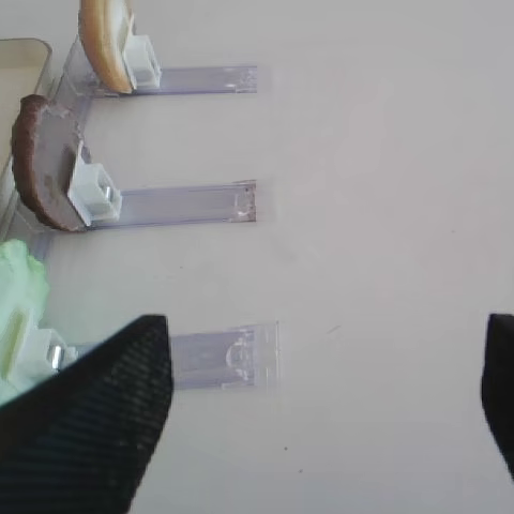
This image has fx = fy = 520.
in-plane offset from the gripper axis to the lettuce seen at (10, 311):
17.1 cm left, 7.2 cm down
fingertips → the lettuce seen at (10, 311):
23.7 cm
